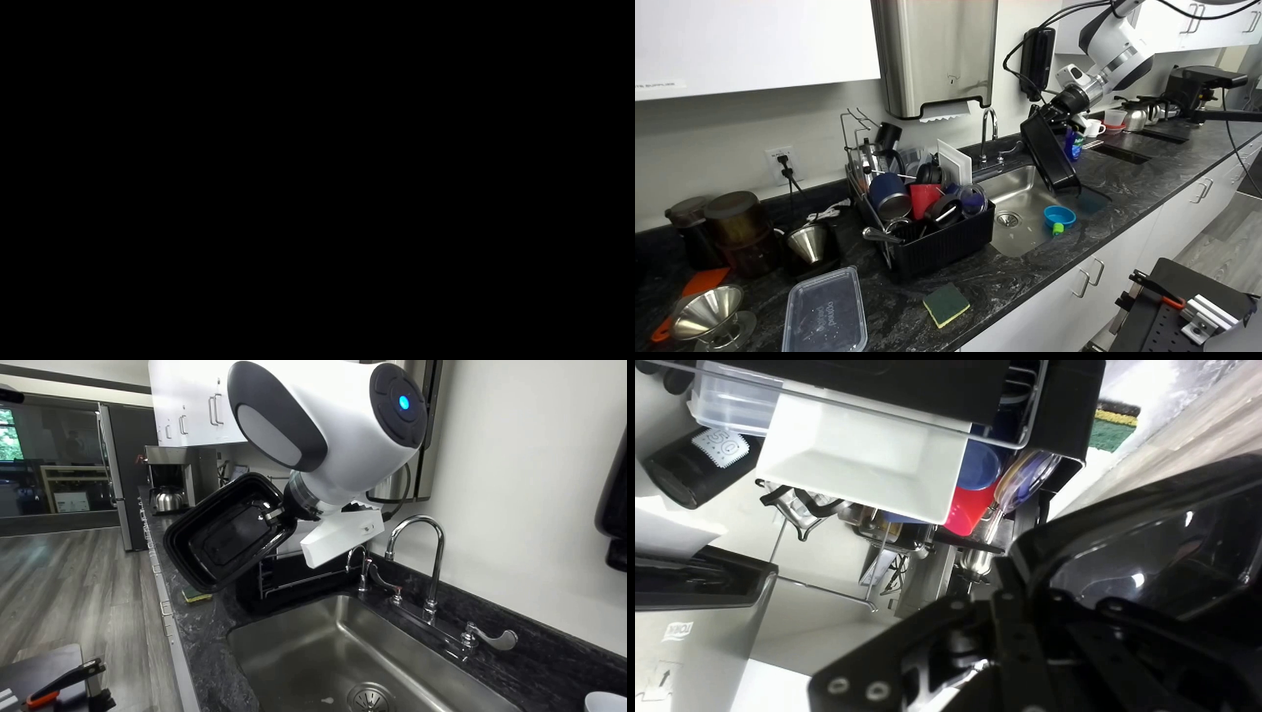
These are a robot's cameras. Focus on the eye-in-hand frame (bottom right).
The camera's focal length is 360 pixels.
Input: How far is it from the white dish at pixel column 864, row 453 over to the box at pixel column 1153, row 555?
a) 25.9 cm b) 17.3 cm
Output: a)
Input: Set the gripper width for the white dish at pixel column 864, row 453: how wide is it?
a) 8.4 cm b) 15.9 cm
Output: a)
